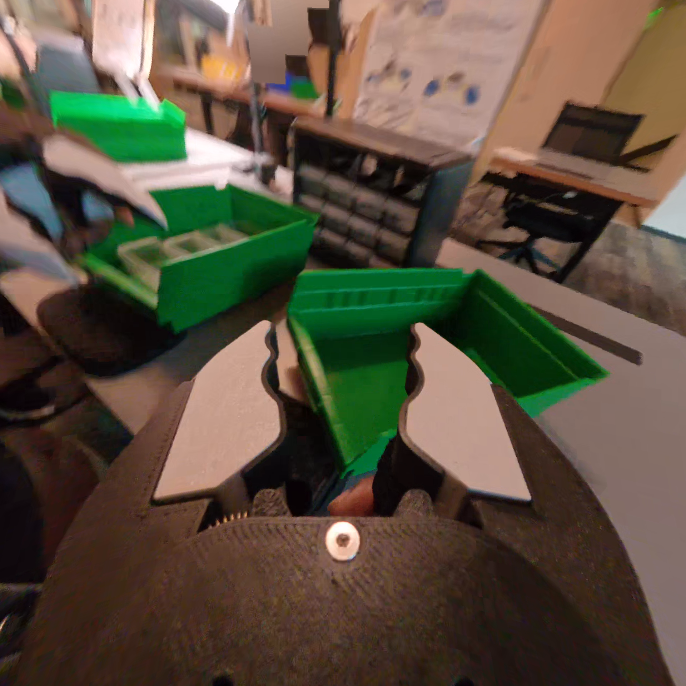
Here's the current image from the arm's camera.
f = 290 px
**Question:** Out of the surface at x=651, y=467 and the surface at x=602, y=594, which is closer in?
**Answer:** The surface at x=602, y=594

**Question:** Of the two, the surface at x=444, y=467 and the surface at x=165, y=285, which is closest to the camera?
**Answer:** The surface at x=444, y=467

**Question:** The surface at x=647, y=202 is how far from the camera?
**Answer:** 123.0cm

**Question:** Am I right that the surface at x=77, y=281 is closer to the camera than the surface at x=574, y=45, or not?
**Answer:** Yes

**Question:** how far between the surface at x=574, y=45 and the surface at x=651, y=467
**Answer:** 719.3cm

